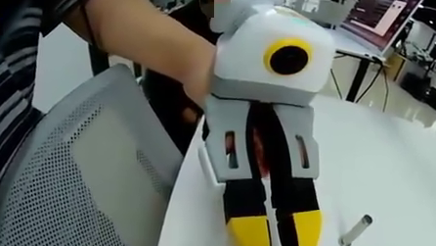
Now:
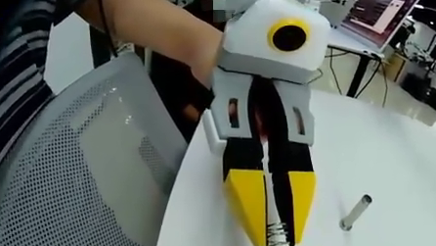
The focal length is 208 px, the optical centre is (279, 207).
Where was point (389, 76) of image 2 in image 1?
[389, 76]
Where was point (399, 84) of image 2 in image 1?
[398, 84]
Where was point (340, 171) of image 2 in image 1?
[341, 183]
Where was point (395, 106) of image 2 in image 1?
[395, 107]
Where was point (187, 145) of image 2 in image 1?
[182, 157]
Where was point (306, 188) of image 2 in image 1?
[305, 222]
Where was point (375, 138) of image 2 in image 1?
[377, 146]
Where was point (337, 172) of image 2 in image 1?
[338, 185]
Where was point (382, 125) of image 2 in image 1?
[383, 132]
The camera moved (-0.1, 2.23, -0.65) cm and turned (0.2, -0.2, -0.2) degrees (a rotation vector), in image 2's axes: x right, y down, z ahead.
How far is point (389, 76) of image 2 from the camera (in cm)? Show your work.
In image 1: (389, 76)
Lens distortion: too large to triangulate
Depth ≈ 389.8 cm
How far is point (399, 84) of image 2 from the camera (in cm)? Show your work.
In image 1: (398, 84)
Lens distortion: too large to triangulate
Depth ≈ 384.0 cm
